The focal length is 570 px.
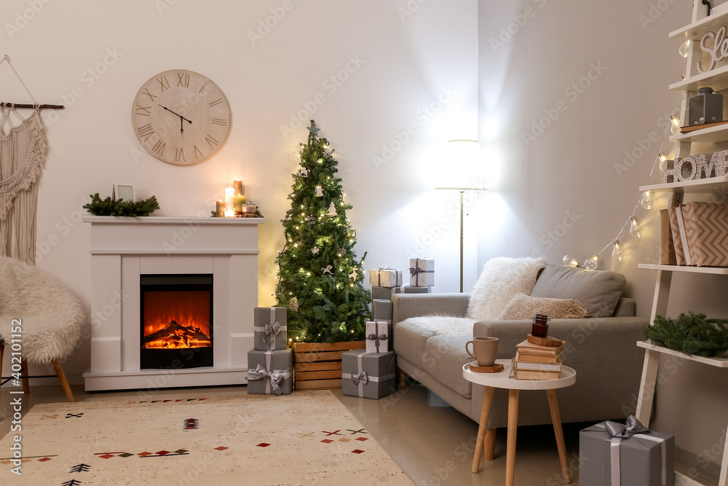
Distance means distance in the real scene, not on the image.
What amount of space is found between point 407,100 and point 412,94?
0.22ft

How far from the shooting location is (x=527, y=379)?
2.15m

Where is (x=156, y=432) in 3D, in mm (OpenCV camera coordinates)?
(-1064, 972, 2926)

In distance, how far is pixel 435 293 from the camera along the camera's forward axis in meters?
4.25

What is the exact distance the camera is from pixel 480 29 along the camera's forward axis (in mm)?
4785

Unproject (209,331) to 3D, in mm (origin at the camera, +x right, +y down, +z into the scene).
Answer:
(-1097, 625, 4039)

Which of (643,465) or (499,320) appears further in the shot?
(499,320)

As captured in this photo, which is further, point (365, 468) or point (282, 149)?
point (282, 149)

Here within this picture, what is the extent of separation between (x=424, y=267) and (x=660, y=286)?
1.94 metres

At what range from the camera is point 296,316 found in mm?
3980

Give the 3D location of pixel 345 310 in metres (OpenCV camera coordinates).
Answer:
(-0.13, 0.47, 3.93)

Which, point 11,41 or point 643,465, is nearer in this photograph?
point 643,465

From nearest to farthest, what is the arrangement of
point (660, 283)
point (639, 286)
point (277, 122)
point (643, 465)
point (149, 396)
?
1. point (643, 465)
2. point (660, 283)
3. point (639, 286)
4. point (149, 396)
5. point (277, 122)

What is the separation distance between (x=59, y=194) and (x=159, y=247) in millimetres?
865

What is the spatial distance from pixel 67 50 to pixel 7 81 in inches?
17.9

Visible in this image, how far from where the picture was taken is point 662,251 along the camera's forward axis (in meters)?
2.28

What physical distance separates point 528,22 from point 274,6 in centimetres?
191

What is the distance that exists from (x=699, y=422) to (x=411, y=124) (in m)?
3.02

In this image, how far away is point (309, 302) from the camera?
3922mm

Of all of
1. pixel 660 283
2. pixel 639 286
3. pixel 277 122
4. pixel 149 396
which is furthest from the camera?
pixel 277 122

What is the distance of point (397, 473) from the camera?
93.4 inches

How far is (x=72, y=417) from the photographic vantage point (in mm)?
3170

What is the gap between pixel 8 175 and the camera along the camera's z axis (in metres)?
3.95
